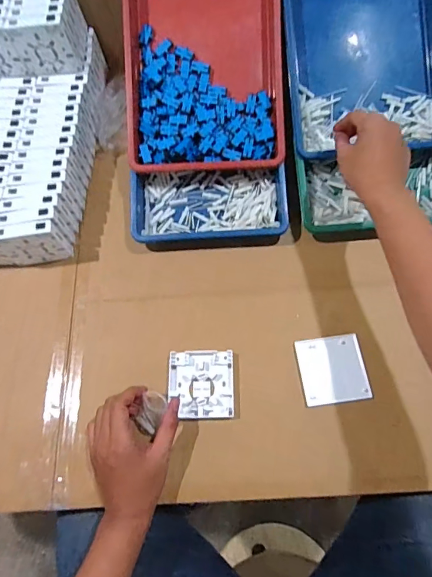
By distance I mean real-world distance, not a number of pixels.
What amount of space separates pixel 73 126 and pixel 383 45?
502 millimetres

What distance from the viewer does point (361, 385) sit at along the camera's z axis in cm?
53.3

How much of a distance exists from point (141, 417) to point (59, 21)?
57.8 cm

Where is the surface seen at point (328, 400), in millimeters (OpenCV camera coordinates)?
(147, 145, 531)

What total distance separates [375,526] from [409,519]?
4.1 centimetres

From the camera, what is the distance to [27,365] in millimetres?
586

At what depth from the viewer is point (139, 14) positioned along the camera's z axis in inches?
24.41

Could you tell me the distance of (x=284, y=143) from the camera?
0.596 m

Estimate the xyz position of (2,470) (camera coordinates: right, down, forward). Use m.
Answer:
(-0.273, 0.231, 0.534)

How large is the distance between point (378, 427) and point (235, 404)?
180mm

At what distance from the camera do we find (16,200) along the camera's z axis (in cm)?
58.4

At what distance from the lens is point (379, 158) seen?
1.543 ft

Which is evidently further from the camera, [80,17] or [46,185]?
[80,17]

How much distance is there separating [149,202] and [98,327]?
0.684ft

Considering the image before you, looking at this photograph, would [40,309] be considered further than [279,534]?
No

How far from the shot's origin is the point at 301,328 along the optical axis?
56.7cm

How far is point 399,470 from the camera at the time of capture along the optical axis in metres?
0.492

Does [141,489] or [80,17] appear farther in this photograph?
[80,17]

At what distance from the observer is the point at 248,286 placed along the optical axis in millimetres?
594

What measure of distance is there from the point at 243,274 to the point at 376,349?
0.211 m

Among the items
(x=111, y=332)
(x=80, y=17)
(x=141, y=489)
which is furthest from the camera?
(x=80, y=17)

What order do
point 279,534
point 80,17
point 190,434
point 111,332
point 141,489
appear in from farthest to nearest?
point 279,534, point 80,17, point 111,332, point 190,434, point 141,489

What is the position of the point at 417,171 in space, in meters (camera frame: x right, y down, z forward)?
(0.319, -0.184, 0.623)
